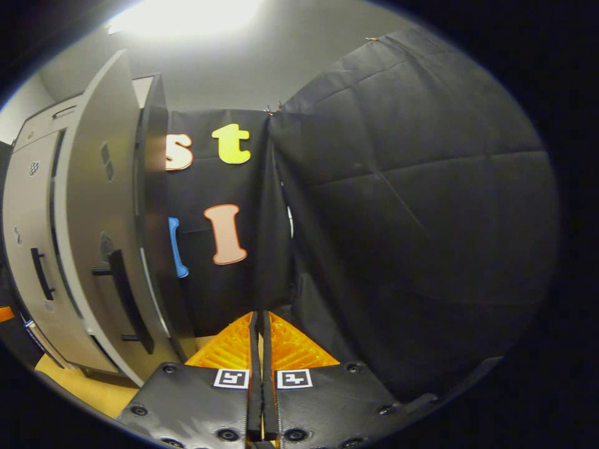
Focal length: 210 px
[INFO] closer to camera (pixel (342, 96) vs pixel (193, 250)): pixel (342, 96)
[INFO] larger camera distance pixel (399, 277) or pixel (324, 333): pixel (324, 333)
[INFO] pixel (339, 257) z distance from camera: 0.800 m
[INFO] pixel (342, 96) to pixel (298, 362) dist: 0.844 m
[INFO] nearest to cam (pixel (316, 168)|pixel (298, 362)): pixel (298, 362)
